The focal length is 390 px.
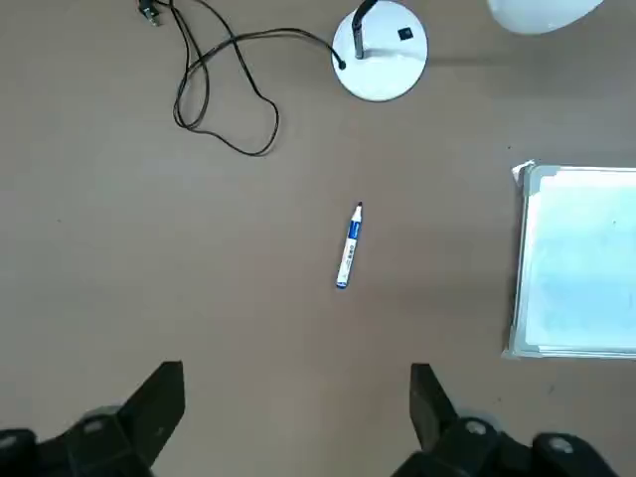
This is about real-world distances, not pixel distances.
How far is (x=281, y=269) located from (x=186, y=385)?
0.257m

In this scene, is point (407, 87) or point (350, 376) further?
point (350, 376)

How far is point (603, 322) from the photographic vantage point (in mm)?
593

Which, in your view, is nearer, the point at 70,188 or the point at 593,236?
the point at 593,236

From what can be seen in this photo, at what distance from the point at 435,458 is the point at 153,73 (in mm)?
657

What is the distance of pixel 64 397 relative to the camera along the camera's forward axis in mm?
658

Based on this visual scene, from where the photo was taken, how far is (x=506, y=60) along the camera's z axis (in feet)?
1.849

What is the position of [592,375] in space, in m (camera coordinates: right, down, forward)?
(0.439, 0.211, 0.614)

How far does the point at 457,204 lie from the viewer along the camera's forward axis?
1.941 feet

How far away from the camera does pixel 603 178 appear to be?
0.567 metres

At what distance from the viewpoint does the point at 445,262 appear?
60.3 cm

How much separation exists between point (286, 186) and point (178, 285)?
0.786 feet

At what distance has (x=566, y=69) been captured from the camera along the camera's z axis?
561 millimetres

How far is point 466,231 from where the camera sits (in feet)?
1.955

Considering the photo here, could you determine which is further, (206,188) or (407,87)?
(206,188)

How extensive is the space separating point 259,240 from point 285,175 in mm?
111

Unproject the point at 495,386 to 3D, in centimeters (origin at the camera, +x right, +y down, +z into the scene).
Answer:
(28.6, 23.1, 62.2)

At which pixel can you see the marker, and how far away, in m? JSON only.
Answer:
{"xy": [349, 249], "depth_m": 0.594}
